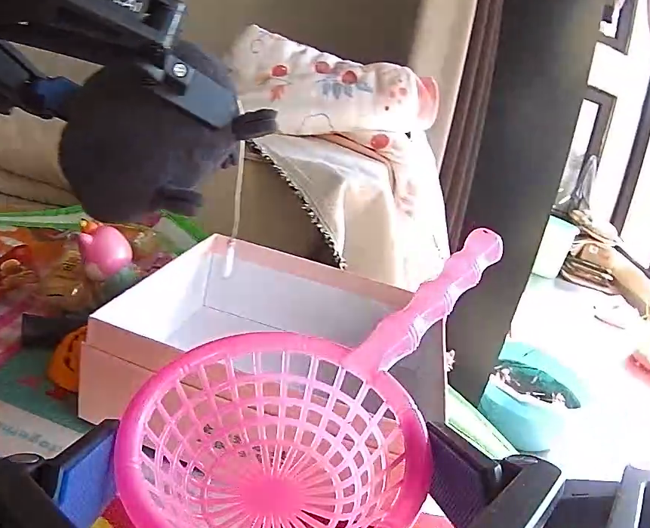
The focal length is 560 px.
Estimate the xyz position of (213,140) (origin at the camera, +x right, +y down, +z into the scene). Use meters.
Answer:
(-0.044, -0.049, 0.217)

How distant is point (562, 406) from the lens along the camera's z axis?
1383 millimetres

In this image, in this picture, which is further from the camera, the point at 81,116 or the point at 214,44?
the point at 214,44

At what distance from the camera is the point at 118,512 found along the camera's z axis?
24.1 centimetres

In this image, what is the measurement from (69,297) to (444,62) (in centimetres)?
70.2

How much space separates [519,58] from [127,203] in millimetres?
938

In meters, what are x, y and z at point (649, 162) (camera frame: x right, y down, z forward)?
(2.080, -0.662, 3.132)

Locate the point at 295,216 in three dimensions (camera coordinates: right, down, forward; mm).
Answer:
(-29, -48, 565)

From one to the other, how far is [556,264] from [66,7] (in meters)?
3.092

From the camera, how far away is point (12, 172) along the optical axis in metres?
0.779

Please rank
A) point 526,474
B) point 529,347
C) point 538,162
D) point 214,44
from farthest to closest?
point 529,347, point 214,44, point 538,162, point 526,474

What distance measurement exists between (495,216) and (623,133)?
2830mm

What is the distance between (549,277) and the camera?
9.579ft

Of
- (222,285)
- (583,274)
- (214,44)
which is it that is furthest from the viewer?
(583,274)

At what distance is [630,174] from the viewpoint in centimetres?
325.8

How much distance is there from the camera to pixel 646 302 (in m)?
2.656

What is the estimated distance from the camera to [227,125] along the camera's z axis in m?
0.217

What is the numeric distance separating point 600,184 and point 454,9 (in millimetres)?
3037

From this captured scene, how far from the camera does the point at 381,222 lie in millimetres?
556

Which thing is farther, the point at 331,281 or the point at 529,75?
the point at 529,75

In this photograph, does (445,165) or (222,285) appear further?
(445,165)

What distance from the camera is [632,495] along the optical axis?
3.00 inches

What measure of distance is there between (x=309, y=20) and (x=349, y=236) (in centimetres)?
93.8
